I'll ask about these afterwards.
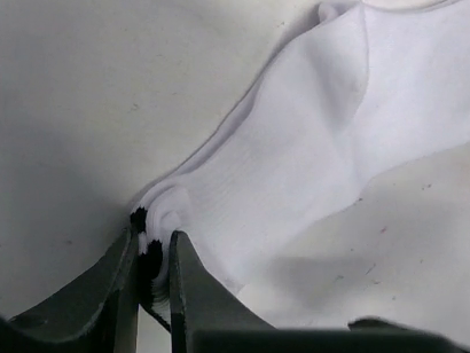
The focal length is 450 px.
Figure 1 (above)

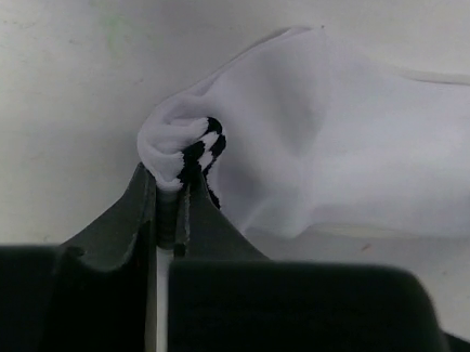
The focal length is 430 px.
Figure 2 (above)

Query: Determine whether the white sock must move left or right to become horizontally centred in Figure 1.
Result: left
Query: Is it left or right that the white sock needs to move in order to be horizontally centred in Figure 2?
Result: left
